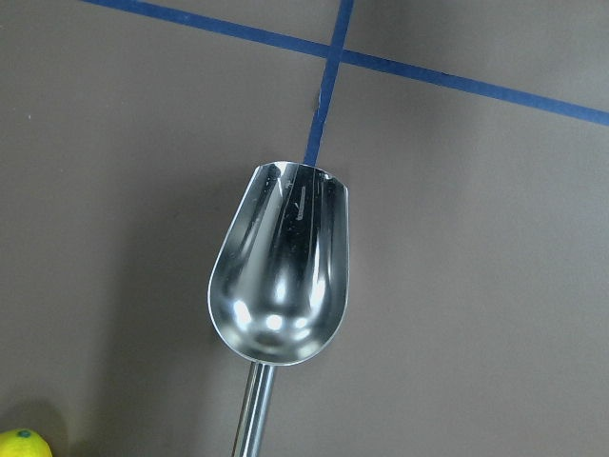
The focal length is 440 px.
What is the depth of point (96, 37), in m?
0.34
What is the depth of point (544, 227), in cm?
34.9
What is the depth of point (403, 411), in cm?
35.2
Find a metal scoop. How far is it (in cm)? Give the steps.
Pixel: (280, 275)
Edge pixels: (209, 309), (344, 309)
Span in the image = 344 - 209 = 135 px
True span ≈ 9.6 cm
Depth = focal length * true span / span in the image = 440 * 9.6 / 135 = 31.3 cm
